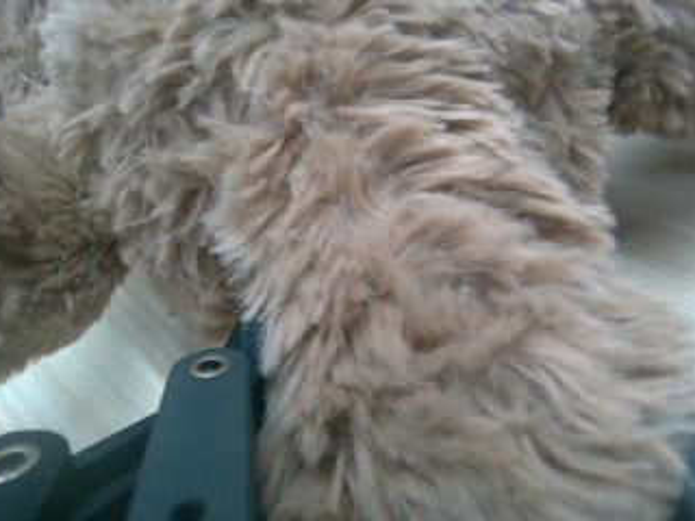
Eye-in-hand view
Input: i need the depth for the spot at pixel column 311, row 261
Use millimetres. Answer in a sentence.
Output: The spot at pixel column 311, row 261 sits 70 millimetres from the camera.
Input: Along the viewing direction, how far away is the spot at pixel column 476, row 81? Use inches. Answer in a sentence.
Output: The estimated depth of the spot at pixel column 476, row 81 from the camera is 3 inches.
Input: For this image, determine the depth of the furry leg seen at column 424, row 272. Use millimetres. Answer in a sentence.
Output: The furry leg seen at column 424, row 272 lies at roughly 66 millimetres from the camera.
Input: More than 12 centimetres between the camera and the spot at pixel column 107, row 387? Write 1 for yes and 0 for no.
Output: 1
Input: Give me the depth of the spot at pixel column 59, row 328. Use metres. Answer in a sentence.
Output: Relative to the camera, the spot at pixel column 59, row 328 sits at a depth of 0.10 metres.
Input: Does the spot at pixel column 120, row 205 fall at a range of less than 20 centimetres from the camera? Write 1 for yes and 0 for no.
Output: 1
